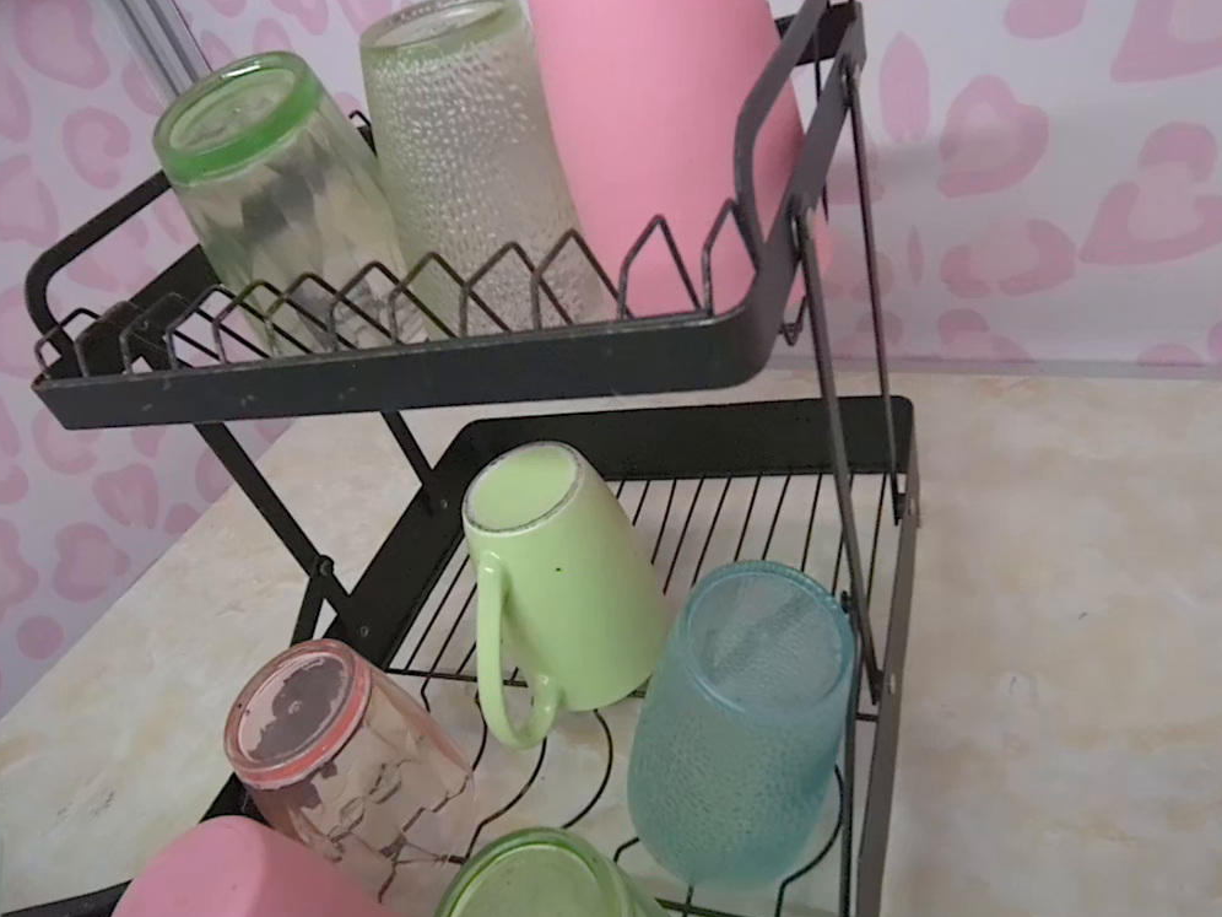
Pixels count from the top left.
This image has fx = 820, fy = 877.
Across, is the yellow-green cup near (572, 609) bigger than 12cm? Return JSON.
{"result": false}
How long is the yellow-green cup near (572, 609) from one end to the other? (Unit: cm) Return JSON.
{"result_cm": 12.0}
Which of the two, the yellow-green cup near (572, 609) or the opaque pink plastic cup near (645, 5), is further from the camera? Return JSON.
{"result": "yellow-green cup"}
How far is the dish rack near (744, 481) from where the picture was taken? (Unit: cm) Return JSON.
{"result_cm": 49.6}
